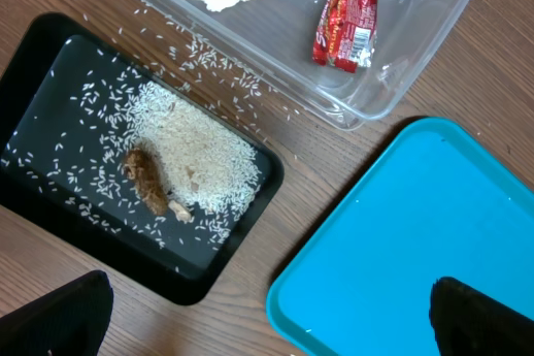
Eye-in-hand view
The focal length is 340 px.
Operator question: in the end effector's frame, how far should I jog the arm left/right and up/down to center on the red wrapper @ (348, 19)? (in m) The gripper should go 0.071 m right and 0.063 m up.
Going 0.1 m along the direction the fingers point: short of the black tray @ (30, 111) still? Yes
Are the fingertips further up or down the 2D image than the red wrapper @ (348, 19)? The fingertips are further down in the 2D image.
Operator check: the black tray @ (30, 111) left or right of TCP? The answer is left.
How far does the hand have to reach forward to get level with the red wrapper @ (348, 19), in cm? About 28.0 cm along the axis.
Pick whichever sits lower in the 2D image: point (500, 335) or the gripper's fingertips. Point (500, 335) is lower in the 2D image.
